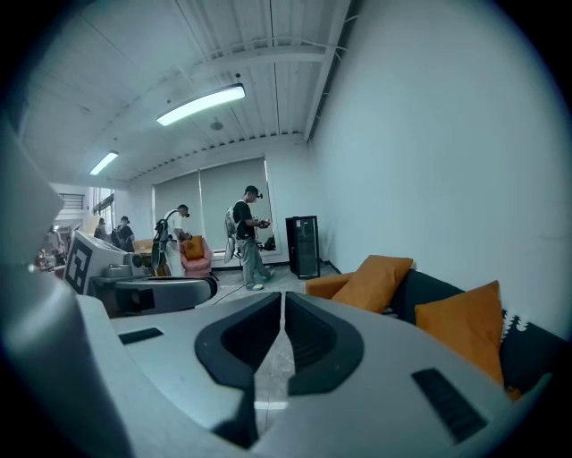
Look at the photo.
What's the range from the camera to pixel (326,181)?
It's 225.7 centimetres away.
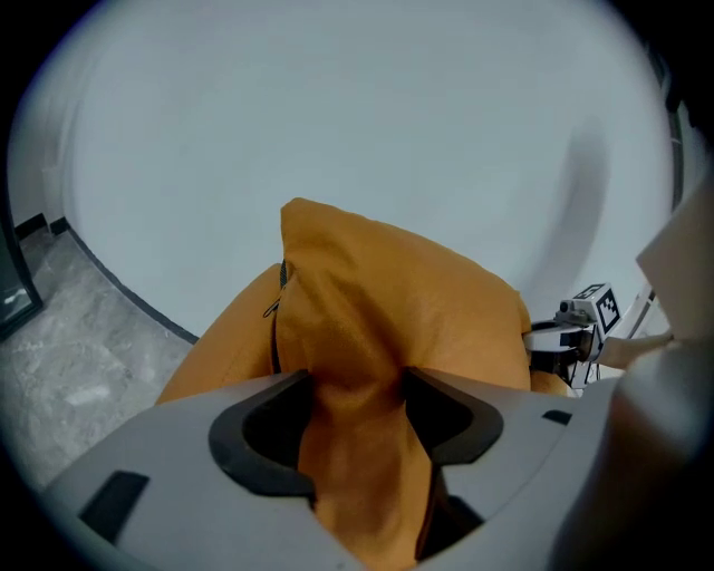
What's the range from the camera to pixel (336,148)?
It's 21.7 centimetres away.
